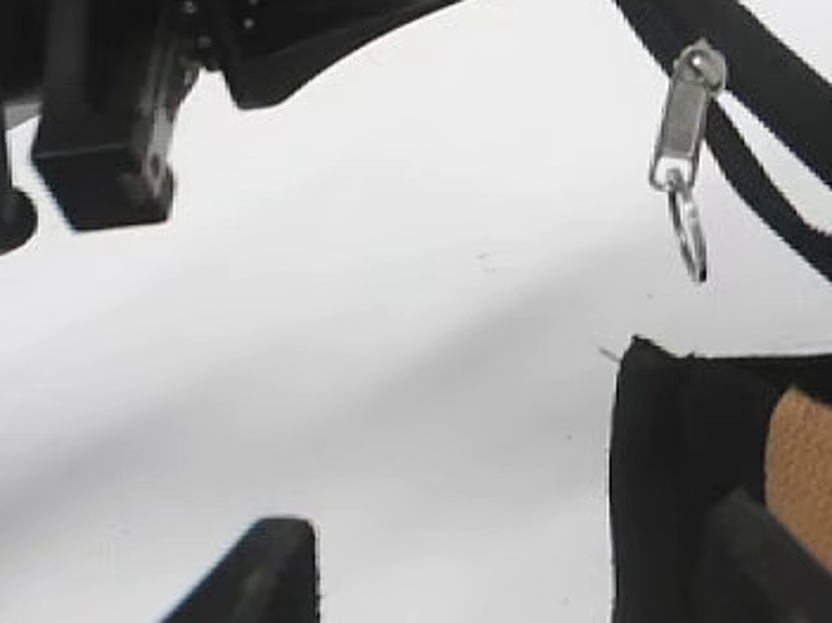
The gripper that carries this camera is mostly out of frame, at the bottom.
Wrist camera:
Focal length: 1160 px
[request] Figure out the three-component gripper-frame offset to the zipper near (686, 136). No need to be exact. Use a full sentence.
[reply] The end effector reaches the zipper near (686, 136) with its fingertips after moving 40 millimeters right, 17 millimeters up and 139 millimeters forward.
